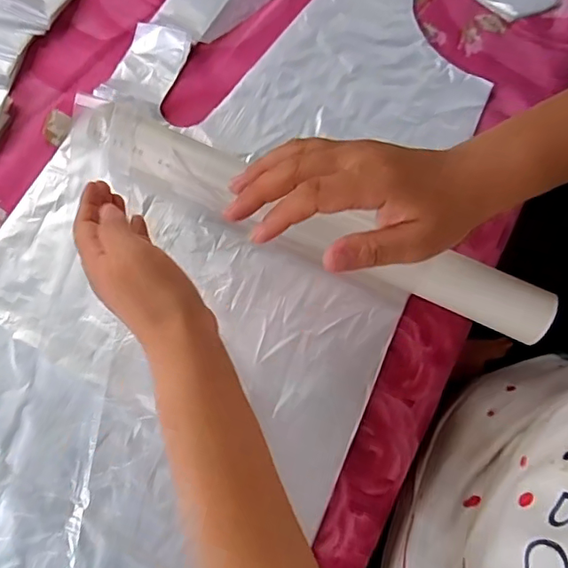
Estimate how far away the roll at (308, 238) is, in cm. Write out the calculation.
Endpoints: (88, 125), (549, 330)
Physical size ~ 37.8 cm
Size in pixels = sqrt((549 - 88)**2 + (330 - 125)**2) = 505 px
Focal length ~ 510 px
Depth = focal length * physical size / size in pixels = 510 * 37.8 / 505 = 38.2 cm
